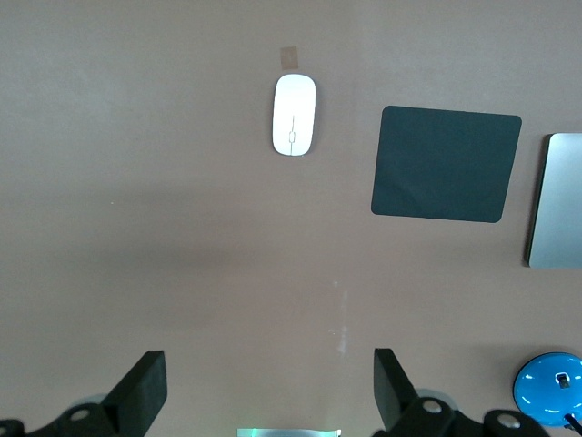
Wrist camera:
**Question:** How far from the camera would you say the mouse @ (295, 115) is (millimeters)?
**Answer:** 508

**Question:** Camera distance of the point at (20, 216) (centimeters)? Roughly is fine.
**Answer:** 55

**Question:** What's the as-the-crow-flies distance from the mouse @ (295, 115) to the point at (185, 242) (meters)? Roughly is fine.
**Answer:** 0.26

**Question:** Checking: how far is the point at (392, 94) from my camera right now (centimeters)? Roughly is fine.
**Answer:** 51

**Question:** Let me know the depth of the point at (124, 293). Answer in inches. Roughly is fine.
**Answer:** 23

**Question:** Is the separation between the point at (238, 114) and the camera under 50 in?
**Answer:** yes

